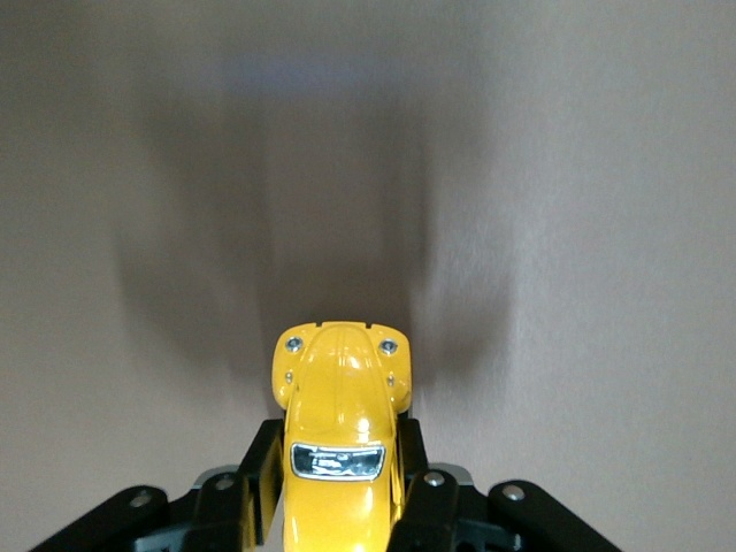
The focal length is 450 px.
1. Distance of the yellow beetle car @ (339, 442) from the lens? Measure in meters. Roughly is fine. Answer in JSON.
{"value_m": 0.13}
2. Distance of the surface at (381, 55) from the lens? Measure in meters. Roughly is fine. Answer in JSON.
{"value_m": 0.14}
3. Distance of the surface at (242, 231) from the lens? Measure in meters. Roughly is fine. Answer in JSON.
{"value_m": 0.16}
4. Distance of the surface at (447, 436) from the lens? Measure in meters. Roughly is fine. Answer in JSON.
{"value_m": 0.17}
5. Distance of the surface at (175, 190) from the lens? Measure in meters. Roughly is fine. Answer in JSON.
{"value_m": 0.16}
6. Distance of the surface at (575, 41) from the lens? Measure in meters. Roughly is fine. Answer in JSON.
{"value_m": 0.13}
